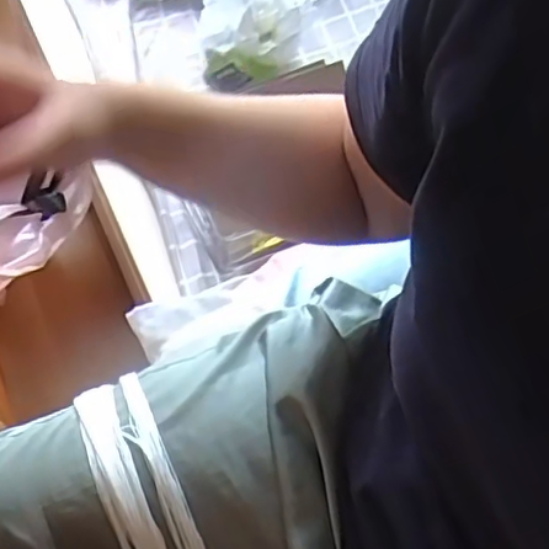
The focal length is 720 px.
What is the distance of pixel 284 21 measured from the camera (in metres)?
0.850

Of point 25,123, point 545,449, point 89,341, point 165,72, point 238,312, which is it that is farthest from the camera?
point 89,341

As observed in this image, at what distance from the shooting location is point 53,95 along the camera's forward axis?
1.160ft

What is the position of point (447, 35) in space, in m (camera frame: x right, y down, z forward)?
(0.069, -0.095, 0.307)

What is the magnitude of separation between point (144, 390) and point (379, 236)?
219mm

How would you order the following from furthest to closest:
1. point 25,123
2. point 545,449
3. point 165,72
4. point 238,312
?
point 165,72 → point 238,312 → point 25,123 → point 545,449

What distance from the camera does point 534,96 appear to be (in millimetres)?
280

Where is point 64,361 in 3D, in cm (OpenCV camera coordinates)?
(-38.5, 15.9, 128.6)

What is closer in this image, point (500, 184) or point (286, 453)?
point (500, 184)

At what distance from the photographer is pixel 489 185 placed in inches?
11.82

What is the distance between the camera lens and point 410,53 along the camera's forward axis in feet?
1.089

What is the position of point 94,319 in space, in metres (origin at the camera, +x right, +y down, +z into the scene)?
(-0.329, 0.082, 1.287)

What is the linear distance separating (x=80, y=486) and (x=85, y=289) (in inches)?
29.75

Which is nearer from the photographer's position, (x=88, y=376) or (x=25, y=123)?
(x=25, y=123)

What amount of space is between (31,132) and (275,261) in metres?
0.441

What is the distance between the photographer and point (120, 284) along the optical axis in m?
1.284

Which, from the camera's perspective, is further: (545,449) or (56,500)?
(56,500)

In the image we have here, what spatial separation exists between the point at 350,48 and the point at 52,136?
0.662 metres

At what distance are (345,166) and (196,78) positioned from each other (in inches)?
18.24

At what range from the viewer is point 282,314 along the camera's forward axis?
1.953ft

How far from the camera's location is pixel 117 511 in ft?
1.702

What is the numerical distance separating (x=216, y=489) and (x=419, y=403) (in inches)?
8.29

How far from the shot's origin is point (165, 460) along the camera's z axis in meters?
0.526
